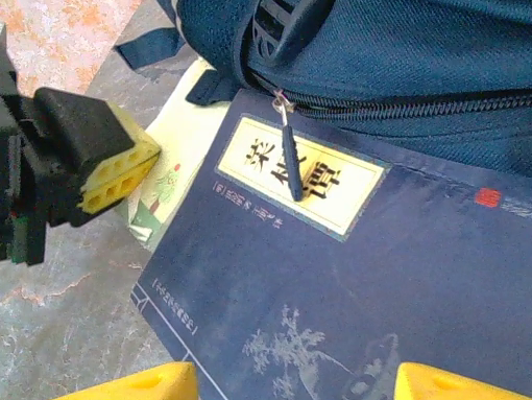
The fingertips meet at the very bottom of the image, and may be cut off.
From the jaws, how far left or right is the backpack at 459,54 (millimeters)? Just about 44 mm to the right.
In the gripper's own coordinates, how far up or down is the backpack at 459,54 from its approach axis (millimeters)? The gripper should go 67 mm up.
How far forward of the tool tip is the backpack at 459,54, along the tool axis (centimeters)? The backpack at 459,54 is 5.2 cm ahead.
